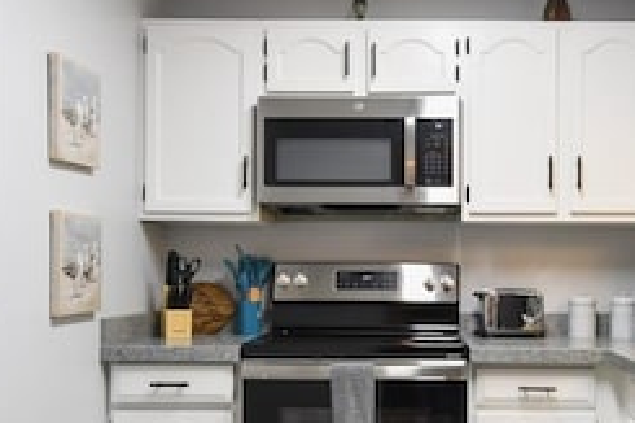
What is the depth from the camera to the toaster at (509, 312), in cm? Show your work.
Opposite edges: (474, 312), (545, 312)
True span across the line of sight ≈ 27.7 cm
Apparent span = 545 - 474 = 71 px
Focal length ≈ 830 px
Distance = focal length × true span / apparent span = 830 × 27.7 / 71 = 323.8 cm
